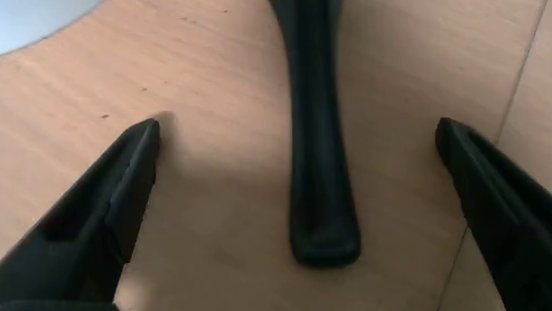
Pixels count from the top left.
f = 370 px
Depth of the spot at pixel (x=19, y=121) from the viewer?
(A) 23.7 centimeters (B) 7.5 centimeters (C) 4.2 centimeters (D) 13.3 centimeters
(D)
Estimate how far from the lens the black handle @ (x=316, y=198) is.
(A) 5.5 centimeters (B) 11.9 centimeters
(B)
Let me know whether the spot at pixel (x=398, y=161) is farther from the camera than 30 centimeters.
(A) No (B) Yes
(A)
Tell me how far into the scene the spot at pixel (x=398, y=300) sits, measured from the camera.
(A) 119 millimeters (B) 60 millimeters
(A)
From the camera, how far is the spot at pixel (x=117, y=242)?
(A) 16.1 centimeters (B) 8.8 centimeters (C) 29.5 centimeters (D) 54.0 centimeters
(B)
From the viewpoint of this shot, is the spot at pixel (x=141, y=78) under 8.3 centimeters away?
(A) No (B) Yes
(A)
